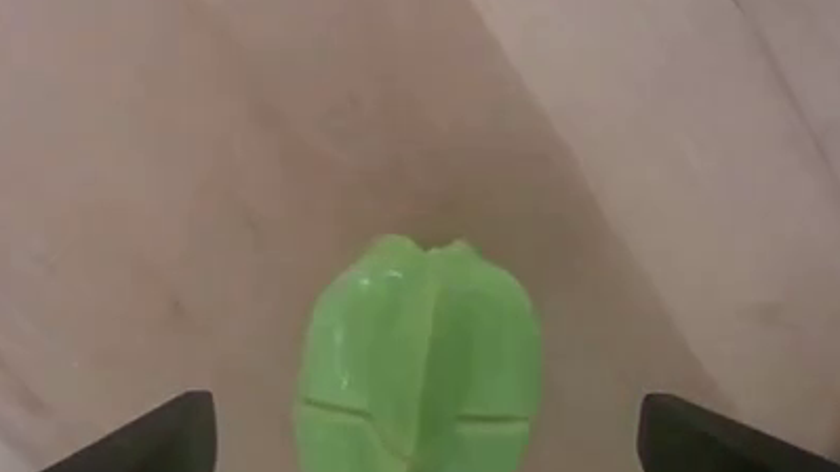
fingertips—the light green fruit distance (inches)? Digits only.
0.8
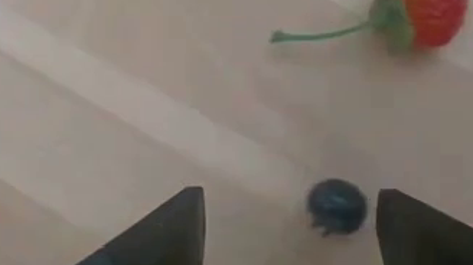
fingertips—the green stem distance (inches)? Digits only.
2.2
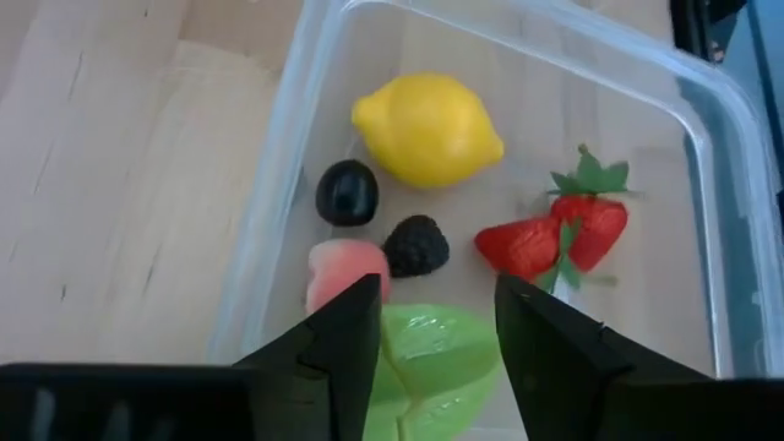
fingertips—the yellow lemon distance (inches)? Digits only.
2.4
